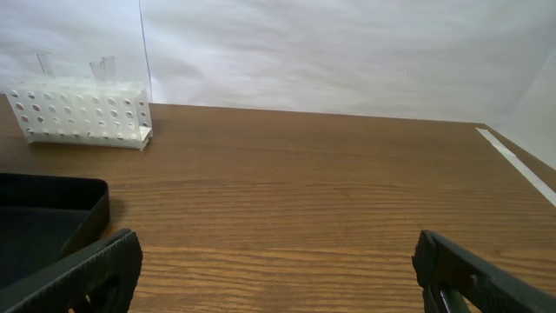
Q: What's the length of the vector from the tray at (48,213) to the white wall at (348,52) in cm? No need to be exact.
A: 56 centimeters
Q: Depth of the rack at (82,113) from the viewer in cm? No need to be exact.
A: 42 centimeters
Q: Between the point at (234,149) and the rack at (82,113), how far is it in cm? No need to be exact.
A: 23 centimeters
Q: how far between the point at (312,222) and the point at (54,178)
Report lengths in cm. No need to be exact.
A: 30 centimeters
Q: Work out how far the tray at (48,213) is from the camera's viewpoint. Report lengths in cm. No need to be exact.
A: 33 centimeters
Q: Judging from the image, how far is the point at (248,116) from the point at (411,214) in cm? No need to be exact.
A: 36 centimeters
